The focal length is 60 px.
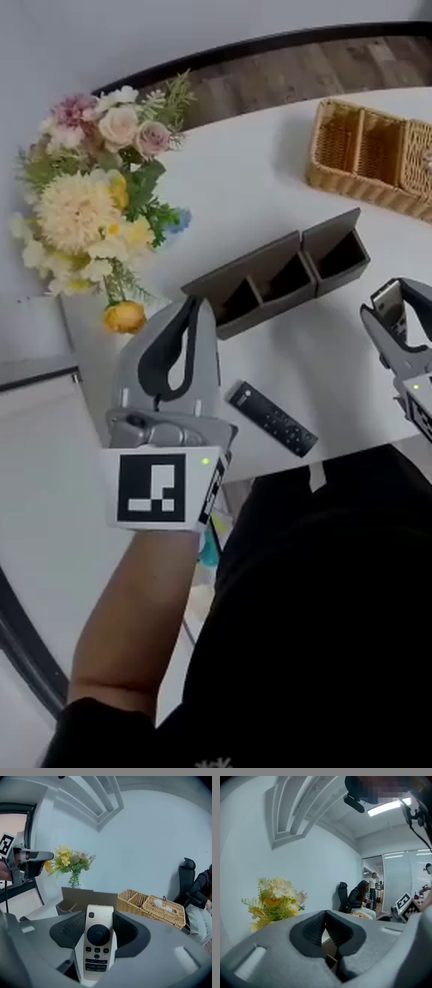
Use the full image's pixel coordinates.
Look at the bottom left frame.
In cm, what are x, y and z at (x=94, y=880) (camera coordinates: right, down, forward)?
(-20.7, -2.5, 108.2)

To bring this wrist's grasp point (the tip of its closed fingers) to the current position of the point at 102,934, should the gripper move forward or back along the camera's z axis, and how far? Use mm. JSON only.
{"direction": "back", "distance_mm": 19}

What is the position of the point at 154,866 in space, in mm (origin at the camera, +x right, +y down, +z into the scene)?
(787, -240, 878)

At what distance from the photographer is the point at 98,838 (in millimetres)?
1021

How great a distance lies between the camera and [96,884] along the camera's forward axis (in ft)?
3.974

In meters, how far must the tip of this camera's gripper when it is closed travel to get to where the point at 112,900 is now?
0.101

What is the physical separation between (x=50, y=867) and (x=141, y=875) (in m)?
1.148

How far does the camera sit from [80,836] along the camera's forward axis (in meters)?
0.639

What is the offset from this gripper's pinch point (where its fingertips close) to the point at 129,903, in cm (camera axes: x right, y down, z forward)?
(11.7, 4.0, 14.9)

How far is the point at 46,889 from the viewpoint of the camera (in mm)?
345

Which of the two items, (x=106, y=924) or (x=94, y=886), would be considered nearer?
(x=106, y=924)

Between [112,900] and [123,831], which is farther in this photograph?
[123,831]

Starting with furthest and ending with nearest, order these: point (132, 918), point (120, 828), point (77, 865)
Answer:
point (120, 828) → point (77, 865) → point (132, 918)

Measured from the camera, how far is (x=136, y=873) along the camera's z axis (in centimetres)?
100.6

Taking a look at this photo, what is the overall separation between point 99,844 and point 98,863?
0.360 meters

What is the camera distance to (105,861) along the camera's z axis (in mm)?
1130

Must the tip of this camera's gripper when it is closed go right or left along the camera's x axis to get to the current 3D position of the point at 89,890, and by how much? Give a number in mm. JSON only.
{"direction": "left", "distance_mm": 38}

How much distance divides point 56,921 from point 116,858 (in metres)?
1.112

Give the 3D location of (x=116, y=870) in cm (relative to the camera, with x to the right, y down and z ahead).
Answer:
(18.2, -21.0, 110.3)

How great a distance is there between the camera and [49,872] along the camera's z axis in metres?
0.218

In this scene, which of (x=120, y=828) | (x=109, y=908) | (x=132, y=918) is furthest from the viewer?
(x=120, y=828)

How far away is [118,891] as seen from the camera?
1.198m

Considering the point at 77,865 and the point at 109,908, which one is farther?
the point at 77,865

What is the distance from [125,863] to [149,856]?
427 millimetres

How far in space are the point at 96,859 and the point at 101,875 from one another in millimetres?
327

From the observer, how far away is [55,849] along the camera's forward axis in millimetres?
209

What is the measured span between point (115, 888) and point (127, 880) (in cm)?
27.0
